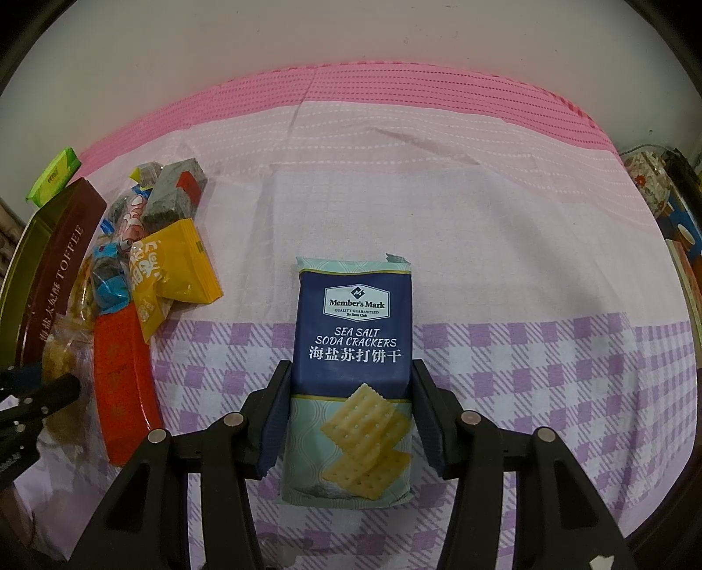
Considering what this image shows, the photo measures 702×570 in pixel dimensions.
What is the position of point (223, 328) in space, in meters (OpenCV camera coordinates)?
(-0.069, 0.016, 0.137)

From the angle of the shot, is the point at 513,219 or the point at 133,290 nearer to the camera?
the point at 133,290

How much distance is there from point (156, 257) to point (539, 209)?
259 mm

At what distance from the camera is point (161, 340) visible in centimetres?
13.5

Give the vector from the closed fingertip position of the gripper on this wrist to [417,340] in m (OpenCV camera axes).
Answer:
(0.033, -0.016, 0.000)

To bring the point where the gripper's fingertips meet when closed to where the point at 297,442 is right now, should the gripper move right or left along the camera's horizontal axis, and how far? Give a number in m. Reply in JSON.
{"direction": "left", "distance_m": 0.021}

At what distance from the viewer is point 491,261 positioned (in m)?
0.146

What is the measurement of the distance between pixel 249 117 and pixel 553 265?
318 mm

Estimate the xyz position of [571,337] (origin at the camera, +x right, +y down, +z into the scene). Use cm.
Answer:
(13.6, 2.4, 12.3)

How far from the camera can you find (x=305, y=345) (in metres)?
0.112

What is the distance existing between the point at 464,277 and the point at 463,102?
0.819 feet

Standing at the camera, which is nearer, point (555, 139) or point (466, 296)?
point (466, 296)

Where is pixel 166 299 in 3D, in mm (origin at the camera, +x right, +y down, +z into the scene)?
(-103, 1, 128)

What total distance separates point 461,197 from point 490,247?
43 mm

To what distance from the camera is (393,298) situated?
0.120 meters

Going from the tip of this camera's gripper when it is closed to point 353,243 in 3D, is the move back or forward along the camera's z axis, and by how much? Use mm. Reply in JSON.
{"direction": "forward", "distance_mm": 25}

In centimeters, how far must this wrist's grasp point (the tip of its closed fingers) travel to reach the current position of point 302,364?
3.1

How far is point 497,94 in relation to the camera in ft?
0.811

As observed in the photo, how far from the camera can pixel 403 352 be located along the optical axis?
0.359ft

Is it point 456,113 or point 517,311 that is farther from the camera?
point 456,113

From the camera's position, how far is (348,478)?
0.087m

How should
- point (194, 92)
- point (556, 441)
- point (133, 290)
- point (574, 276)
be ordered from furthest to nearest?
point (194, 92) → point (574, 276) → point (133, 290) → point (556, 441)

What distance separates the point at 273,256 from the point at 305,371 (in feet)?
0.250

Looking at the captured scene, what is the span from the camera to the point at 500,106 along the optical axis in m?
0.240

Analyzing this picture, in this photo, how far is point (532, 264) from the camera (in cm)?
14.4

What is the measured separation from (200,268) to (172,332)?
43mm

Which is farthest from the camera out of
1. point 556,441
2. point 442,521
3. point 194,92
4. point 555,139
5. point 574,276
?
point 194,92
